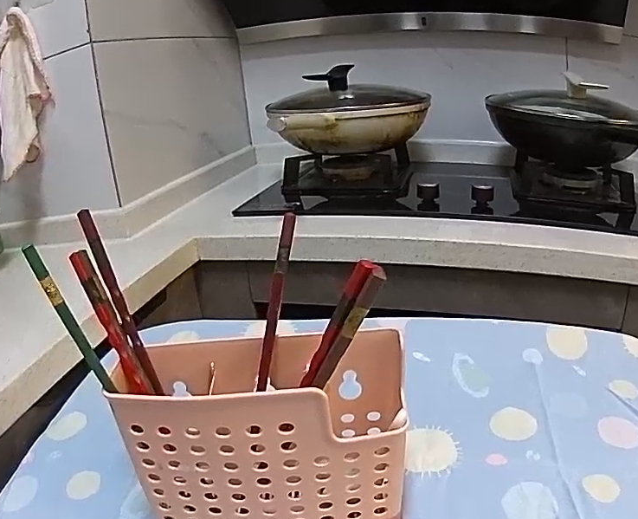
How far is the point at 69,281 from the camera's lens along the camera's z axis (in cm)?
75.1

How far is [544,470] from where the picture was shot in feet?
1.30

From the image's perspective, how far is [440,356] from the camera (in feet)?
1.87

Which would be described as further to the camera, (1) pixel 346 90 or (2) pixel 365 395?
(1) pixel 346 90

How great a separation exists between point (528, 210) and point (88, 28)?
789 millimetres

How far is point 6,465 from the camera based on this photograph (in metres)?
0.47

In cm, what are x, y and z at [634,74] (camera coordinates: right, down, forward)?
(72.8, -48.6, 106.9)

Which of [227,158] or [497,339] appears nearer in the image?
[497,339]

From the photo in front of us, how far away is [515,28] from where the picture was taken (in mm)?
1079

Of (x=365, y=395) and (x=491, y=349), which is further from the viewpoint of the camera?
(x=491, y=349)

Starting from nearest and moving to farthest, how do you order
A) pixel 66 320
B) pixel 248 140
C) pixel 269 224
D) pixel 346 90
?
pixel 66 320 → pixel 269 224 → pixel 346 90 → pixel 248 140

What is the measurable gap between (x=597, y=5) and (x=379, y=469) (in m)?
1.11

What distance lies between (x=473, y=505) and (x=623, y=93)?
1.12 meters

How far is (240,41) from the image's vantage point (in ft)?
4.21

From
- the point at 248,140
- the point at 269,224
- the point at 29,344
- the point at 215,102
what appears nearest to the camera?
the point at 29,344

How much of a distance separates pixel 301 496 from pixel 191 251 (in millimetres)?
593

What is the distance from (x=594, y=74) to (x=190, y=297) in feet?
3.36

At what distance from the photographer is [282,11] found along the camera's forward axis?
1.18 meters

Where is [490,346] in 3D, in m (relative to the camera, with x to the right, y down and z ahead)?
(0.191, 0.091, 0.572)

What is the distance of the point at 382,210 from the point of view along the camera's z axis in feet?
2.88

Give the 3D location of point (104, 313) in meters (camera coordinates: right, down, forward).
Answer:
(-0.141, 0.031, 0.333)

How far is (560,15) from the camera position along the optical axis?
3.331ft

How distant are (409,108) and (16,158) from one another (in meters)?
0.70
